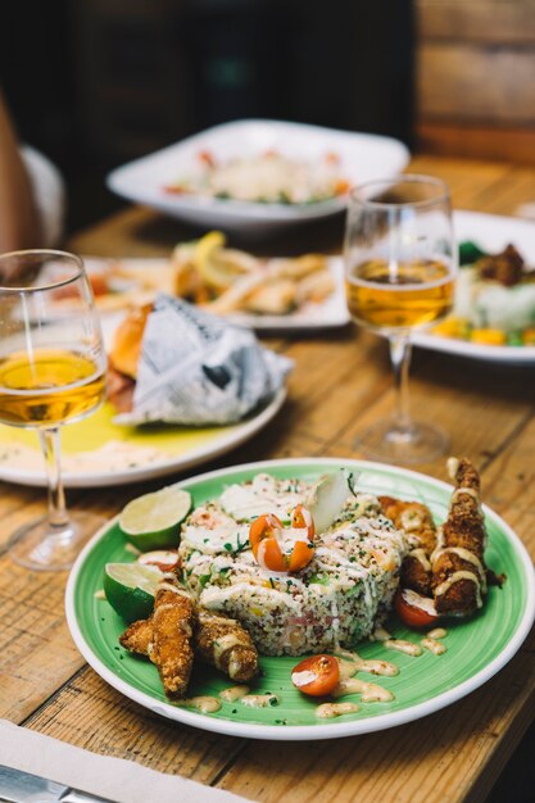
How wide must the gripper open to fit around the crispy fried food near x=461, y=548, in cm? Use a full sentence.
The breadth of the crispy fried food near x=461, y=548 is about 2.5 cm.
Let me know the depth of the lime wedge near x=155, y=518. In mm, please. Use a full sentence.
Relative to the camera, the lime wedge near x=155, y=518 sits at a depth of 914 mm.
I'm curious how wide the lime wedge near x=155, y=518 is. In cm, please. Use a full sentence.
From the image, the width of the lime wedge near x=155, y=518 is estimated at 4.3 cm.
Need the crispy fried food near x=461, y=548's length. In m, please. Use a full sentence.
The length of the crispy fried food near x=461, y=548 is about 0.082 m.
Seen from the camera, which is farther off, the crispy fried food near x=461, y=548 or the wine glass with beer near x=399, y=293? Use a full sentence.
Between the crispy fried food near x=461, y=548 and the wine glass with beer near x=399, y=293, the one lying at greater depth is the wine glass with beer.
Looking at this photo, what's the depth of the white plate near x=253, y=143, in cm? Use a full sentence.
The white plate near x=253, y=143 lies at roughly 167.4 cm from the camera.
